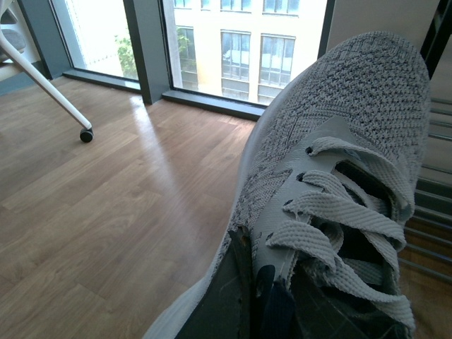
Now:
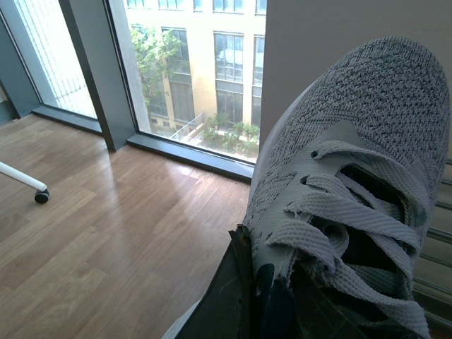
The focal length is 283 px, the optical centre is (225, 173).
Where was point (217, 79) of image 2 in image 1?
[222, 79]
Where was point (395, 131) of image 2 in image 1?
moved
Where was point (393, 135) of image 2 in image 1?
moved
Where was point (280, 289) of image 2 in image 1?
on the gripper
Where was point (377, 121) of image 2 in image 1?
moved
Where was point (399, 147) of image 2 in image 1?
moved
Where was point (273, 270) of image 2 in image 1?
on the gripper
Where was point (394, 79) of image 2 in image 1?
moved
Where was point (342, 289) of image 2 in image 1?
on the gripper
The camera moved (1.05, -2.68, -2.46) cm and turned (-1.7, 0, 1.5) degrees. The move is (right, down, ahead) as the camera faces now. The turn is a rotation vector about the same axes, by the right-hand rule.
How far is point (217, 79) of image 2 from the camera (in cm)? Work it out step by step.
Same point in image 1: (222, 79)
Lens distortion: small
Without the rotation = (222, 79) rotated by (1.7, 0, -1.5) degrees = (219, 70)
Disparity in y = 70 - 79 = -9 px, too small to triangulate
Depth ~ 108.5 cm
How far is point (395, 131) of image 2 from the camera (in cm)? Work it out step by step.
Same point in image 1: it moved, so can't triangulate
Depth ~ 11.0 cm
